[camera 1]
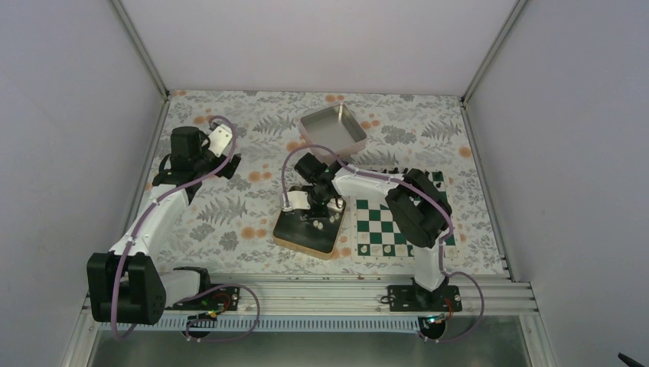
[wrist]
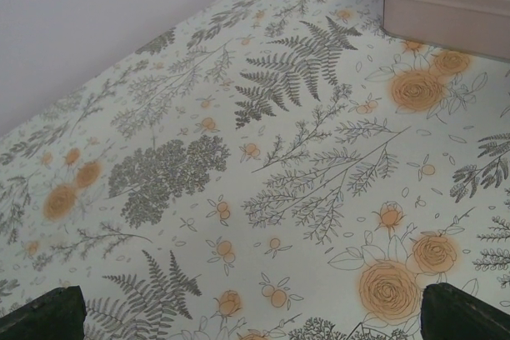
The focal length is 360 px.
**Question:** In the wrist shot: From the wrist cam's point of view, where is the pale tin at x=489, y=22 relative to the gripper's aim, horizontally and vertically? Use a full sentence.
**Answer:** Depth aside, aligning with the pale tin at x=489, y=22 needs a move of 184 mm right and 62 mm up.

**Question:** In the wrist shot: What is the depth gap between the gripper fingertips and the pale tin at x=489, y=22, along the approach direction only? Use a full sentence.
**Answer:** The gripper's remaining advance to be level with the pale tin at x=489, y=22 is 229 mm.

